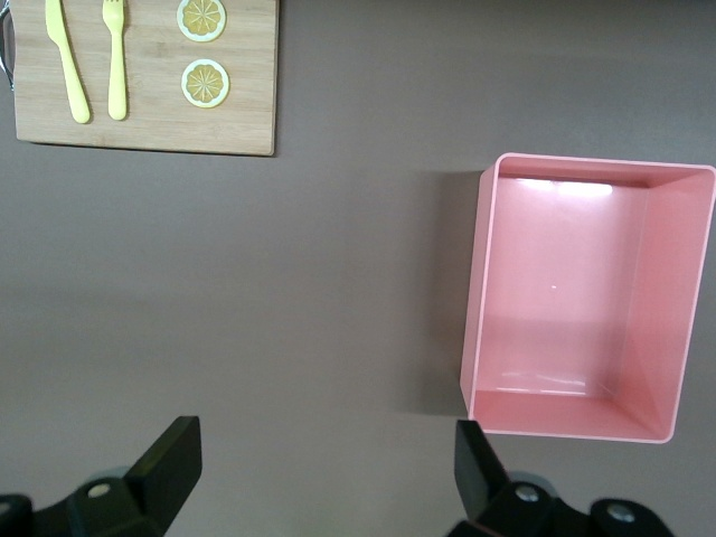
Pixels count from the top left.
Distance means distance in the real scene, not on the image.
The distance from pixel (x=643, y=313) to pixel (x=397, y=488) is 16.4 inches.
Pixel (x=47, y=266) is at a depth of 23.5 inches.
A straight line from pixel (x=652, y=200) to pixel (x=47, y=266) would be 32.3 inches long.
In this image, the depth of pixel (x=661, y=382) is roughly 20.5 inches.
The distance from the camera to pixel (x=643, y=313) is 22.1 inches.
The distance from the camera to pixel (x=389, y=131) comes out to 22.1 inches.
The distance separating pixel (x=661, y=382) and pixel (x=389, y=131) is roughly 18.0 inches.
